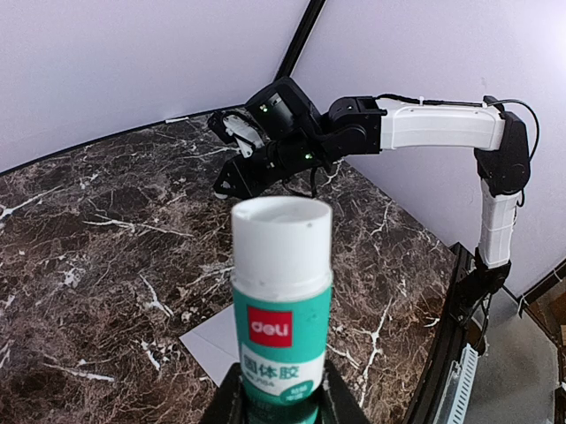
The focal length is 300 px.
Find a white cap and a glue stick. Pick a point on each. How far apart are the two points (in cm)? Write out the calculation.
White cap: pixel (281, 233), depth: about 5.7 cm
Glue stick: pixel (281, 274), depth: about 5.9 cm
Difference across the image: about 0.8 cm
Depth difference = 5.9 - 5.7 = 0.2 cm
Distance = sqrt(difference across the image^2 + depth difference^2) = sqrt(0.8^2 + 0.2^2) = 0.8 cm
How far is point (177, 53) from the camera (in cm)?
55.1
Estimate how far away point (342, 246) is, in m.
0.56
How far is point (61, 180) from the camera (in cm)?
41.0
